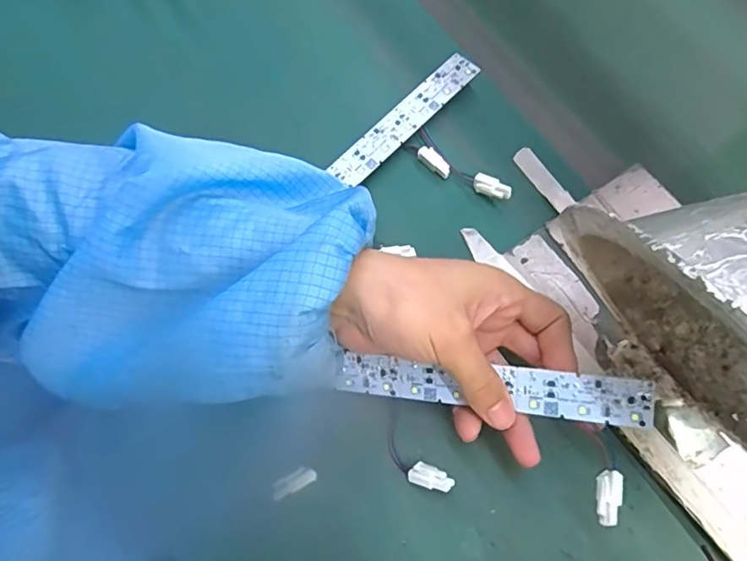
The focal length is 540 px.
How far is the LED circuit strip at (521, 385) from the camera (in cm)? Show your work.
Edges: (340, 371), (655, 405)
Physical span ≈ 16.9 cm
Span in the image = √((655 - 340)² + (405 - 371)²) = 317 px
Depth = focal length × physical span / span in the image = 540 × 16.9 / 317 = 28.8 cm
